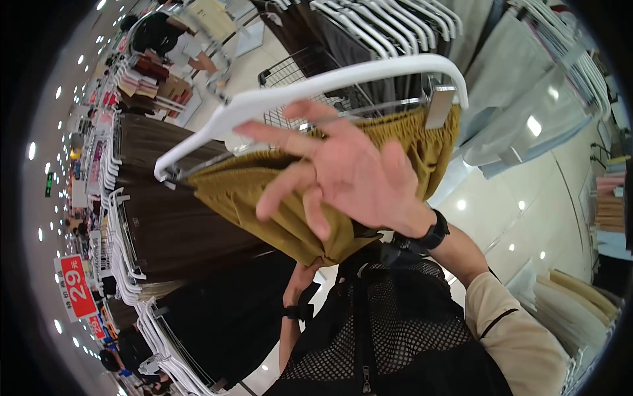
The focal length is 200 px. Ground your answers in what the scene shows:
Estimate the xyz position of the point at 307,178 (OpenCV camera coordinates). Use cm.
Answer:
(-1.9, -2.3, 16.2)

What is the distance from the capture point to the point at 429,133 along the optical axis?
17.7 cm

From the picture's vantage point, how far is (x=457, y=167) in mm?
1217

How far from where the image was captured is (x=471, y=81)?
49.3 cm

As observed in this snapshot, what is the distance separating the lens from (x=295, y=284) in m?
0.498

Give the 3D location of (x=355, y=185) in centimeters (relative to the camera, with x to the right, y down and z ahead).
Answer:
(2.3, -1.9, 18.7)

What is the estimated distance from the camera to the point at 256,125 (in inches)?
5.52

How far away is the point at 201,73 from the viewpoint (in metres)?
1.982

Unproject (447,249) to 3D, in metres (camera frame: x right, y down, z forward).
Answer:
(0.169, 0.063, 0.258)

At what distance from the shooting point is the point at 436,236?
234 millimetres

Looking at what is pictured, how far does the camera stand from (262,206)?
12.1 centimetres

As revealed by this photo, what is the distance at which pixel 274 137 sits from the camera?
0.488 feet
